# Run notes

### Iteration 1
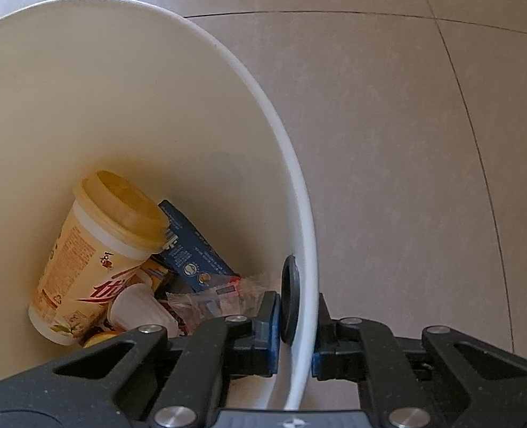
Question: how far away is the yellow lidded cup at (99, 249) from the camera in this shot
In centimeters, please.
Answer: 23 cm

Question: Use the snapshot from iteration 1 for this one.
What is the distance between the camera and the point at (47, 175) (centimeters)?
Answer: 21 cm


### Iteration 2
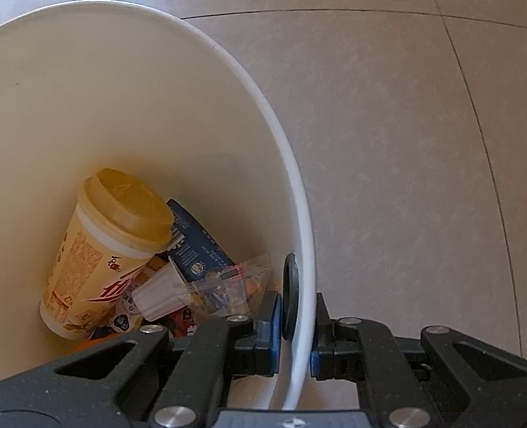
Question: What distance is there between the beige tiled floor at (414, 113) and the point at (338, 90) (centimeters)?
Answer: 9 cm

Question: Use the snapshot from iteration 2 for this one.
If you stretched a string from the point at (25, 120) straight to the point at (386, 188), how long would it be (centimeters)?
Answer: 35 cm

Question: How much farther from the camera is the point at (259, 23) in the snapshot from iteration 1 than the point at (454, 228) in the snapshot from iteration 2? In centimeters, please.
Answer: 8 cm


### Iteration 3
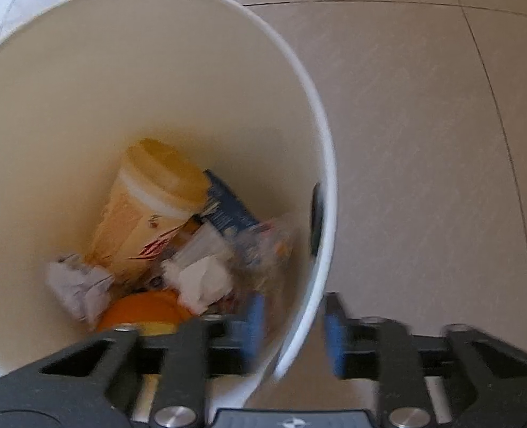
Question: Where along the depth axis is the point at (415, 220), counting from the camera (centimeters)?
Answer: 41 cm

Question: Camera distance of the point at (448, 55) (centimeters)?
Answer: 46 cm

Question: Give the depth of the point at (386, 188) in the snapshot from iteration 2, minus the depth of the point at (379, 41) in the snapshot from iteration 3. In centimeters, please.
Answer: -6 cm

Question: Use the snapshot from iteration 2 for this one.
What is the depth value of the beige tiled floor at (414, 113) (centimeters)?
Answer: 44 cm

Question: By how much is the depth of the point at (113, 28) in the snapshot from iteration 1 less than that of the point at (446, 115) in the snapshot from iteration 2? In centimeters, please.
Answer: 29 cm

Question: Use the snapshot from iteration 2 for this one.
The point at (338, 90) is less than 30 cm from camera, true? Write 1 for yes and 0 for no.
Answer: 0

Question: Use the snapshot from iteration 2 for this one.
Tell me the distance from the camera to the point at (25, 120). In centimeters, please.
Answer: 19 cm

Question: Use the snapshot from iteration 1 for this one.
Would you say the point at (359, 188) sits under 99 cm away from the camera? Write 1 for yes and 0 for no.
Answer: 1

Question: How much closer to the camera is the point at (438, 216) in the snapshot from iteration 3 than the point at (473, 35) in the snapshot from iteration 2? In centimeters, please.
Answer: 6 cm

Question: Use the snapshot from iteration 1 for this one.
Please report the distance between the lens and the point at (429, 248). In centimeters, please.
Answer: 40 cm

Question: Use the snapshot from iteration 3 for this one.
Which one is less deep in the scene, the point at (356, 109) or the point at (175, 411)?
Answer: the point at (175, 411)

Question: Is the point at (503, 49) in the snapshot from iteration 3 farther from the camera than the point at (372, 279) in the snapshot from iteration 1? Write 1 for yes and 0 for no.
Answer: 1

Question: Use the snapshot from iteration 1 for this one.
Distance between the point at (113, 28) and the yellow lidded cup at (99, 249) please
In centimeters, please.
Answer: 14 cm

